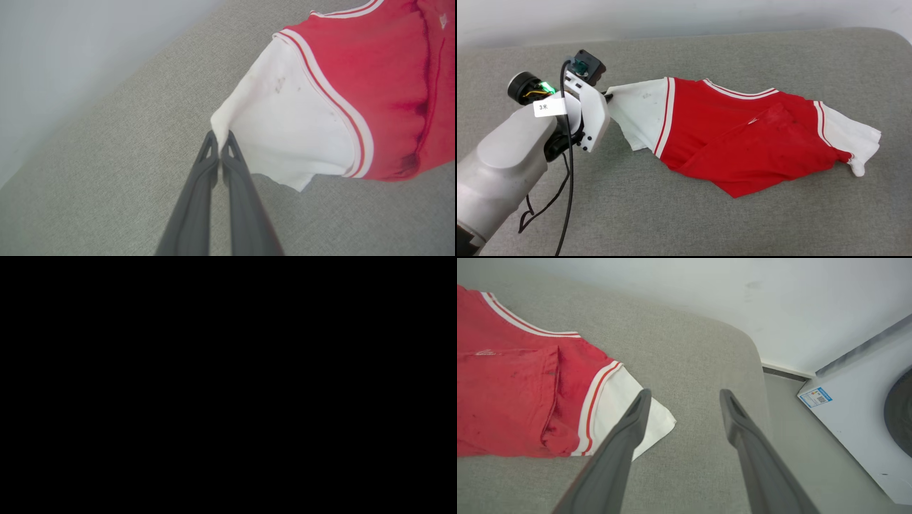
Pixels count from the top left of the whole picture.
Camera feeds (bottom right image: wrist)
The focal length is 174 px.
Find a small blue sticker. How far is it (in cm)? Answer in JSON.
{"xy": [814, 397], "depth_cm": 74.8}
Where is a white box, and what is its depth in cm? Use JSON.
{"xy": [855, 418], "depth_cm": 66.6}
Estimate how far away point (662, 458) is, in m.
0.239
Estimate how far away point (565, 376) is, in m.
0.233
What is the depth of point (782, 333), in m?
0.648
